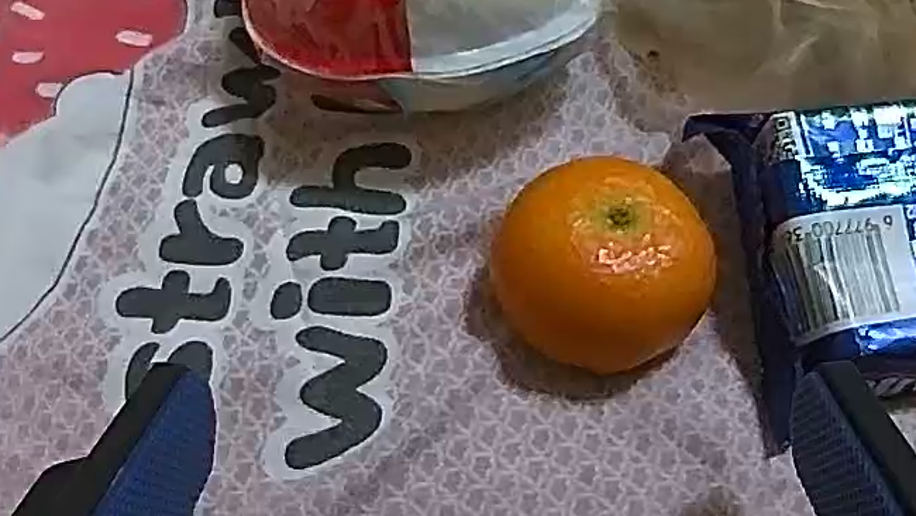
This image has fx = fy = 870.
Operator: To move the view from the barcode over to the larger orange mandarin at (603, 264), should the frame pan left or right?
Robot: left
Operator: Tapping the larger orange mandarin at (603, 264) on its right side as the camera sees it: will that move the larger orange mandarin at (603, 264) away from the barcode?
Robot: yes
